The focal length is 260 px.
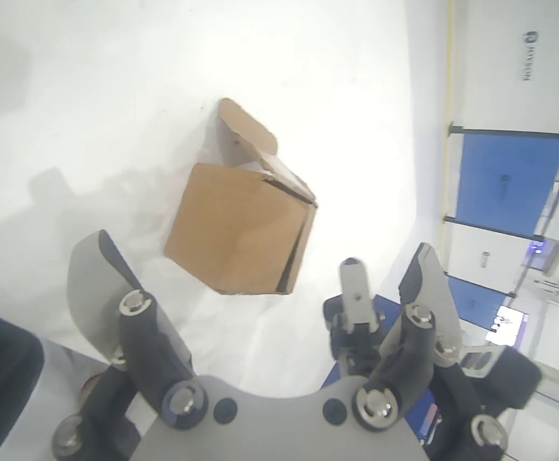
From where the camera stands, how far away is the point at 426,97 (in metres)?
2.210

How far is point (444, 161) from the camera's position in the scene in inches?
121.28

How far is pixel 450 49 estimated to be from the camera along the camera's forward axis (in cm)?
233.0

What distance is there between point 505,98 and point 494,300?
3354 millimetres

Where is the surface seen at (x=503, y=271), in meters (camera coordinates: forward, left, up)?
(3.585, -3.276, -0.595)

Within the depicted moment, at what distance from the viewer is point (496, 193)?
2.932 meters

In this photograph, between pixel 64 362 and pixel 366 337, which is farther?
pixel 64 362

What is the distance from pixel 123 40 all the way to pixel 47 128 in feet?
0.242

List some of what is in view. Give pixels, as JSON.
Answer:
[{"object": "carton", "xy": [239, 235]}]

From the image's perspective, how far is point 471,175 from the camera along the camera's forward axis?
117.98 inches

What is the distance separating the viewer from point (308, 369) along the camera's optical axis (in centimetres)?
47.8

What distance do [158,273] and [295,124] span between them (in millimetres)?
209

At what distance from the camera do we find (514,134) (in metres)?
2.415

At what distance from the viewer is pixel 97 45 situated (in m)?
0.152

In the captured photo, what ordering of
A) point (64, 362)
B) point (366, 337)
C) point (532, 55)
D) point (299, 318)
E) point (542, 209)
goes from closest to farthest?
point (366, 337)
point (299, 318)
point (64, 362)
point (532, 55)
point (542, 209)

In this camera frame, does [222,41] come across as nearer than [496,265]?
Yes

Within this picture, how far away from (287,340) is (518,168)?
344.1 cm

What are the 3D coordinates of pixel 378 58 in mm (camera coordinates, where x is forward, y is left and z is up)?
(373, -146, 254)
